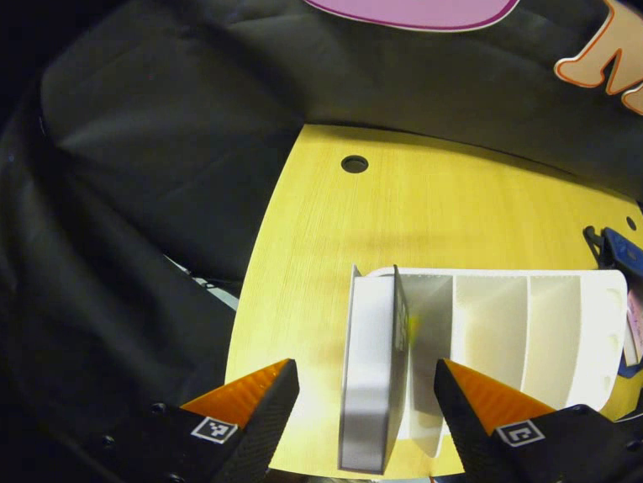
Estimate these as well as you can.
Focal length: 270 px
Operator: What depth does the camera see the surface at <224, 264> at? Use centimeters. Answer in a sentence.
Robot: From the lens, the surface at <224, 264> is about 72.1 centimeters away.
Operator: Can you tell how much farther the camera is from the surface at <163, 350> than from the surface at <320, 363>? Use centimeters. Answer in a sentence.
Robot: The surface at <163, 350> sits deeper in the scene than the surface at <320, 363>, by 21.0 centimeters.
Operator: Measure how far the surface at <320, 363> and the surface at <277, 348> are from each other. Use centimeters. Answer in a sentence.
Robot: The real-world distance between the surface at <320, 363> and the surface at <277, 348> is approximately 6.9 centimeters.
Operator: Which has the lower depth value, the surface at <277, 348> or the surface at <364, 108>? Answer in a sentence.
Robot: Checking the surface at <277, 348> against the surface at <364, 108>, the one with less depth is the surface at <277, 348>.
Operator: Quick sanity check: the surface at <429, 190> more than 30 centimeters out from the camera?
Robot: yep
